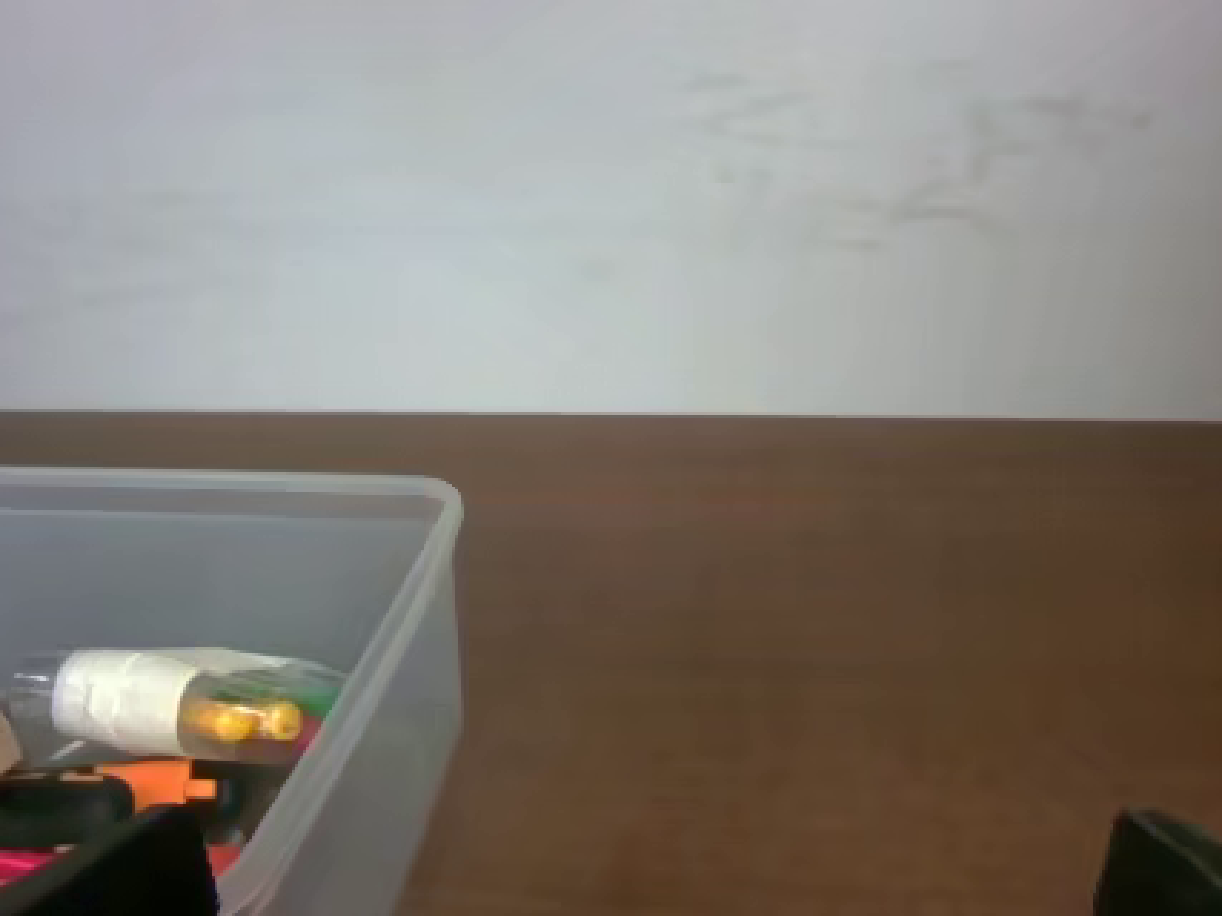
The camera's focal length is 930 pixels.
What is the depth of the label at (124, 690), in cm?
29.4
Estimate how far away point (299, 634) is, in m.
0.356
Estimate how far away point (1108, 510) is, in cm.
50.3
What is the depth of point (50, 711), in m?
0.308
